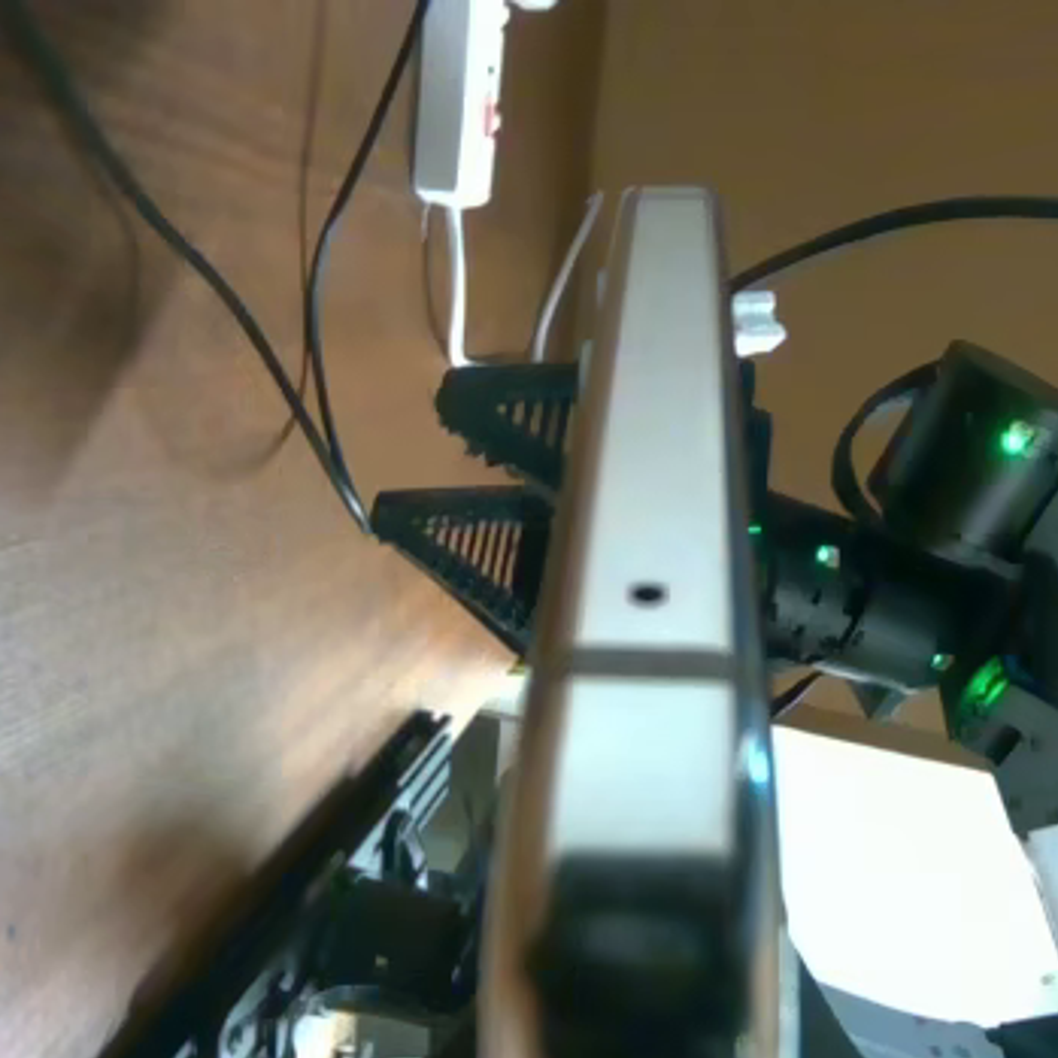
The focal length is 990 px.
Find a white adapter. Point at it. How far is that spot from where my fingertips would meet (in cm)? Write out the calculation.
Where the fingertips would meet: at (661, 895), depth: about 9.5 cm
White adapter: at (459, 119), depth: about 49.7 cm
Ahead = object depth - fingertip depth = 49.7 - 9.5 = 40.2 cm
Right of the fingertips: about -10.6 cm
Down from the fingertips: about -25.0 cm
Total distance = sqrt(ahead^2 + right^2 + down^2) = sqrt(40.2^2 + (-10.6)^2 + (-25.0)^2) = 48.5 cm
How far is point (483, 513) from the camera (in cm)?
36.0
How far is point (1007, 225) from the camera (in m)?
0.812
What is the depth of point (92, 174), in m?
0.283
